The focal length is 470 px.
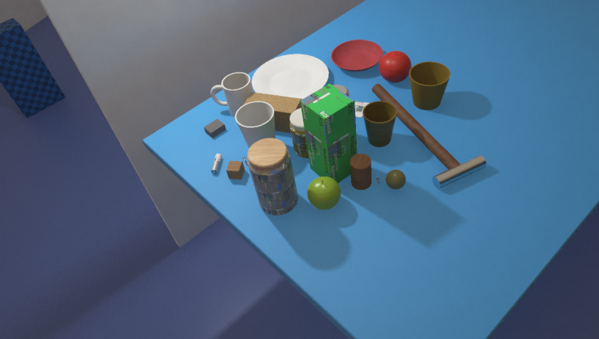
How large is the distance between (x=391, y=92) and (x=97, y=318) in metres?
1.230

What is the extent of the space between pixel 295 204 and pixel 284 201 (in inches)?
1.62

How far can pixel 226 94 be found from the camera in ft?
3.651

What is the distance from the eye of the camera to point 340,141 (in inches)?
35.59

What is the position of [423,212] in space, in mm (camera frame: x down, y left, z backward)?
(83, -238, -907)

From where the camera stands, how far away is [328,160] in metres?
0.920

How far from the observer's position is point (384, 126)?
979 mm

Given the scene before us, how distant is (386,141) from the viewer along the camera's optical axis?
1.027 m

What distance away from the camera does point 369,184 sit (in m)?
0.962

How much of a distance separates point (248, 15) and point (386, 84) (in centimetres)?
52.2

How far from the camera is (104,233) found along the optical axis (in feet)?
6.071

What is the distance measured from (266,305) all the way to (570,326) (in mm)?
925

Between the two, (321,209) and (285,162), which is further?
(321,209)

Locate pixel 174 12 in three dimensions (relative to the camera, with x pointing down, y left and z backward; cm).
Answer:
(-42.1, 33.4, -126.7)

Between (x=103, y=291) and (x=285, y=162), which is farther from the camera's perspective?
(x=103, y=291)

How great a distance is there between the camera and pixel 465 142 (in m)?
1.016

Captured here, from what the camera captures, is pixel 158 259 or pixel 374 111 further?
pixel 158 259
